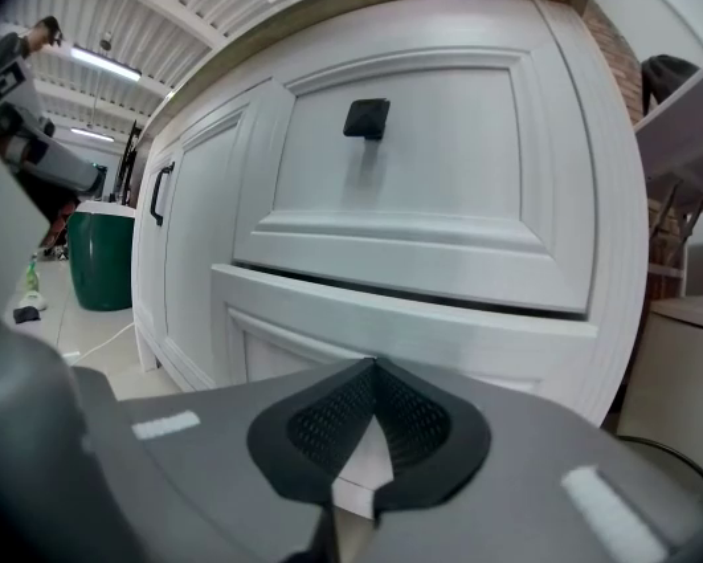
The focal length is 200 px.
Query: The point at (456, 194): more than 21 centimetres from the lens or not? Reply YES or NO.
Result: NO
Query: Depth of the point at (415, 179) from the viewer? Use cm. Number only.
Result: 11.5
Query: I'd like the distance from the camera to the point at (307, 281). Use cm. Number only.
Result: 15.8
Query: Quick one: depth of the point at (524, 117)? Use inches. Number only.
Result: 2.9
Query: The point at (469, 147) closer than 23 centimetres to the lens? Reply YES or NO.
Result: YES
